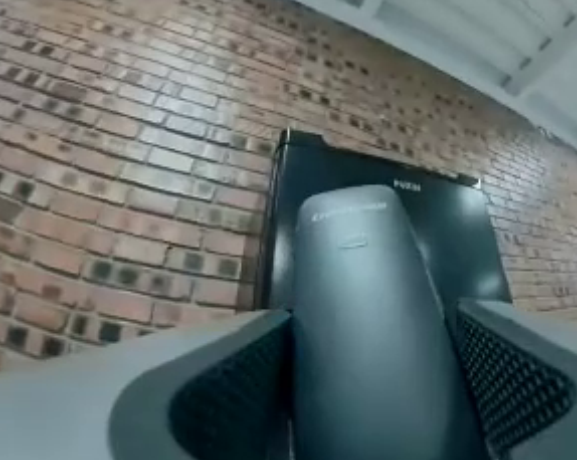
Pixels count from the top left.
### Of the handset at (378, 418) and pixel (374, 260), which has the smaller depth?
the handset at (378, 418)

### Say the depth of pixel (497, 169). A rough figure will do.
1.3 metres

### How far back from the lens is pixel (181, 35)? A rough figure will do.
1.0 metres

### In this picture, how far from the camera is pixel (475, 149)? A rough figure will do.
1.3 metres

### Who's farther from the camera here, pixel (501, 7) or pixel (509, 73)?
pixel (509, 73)

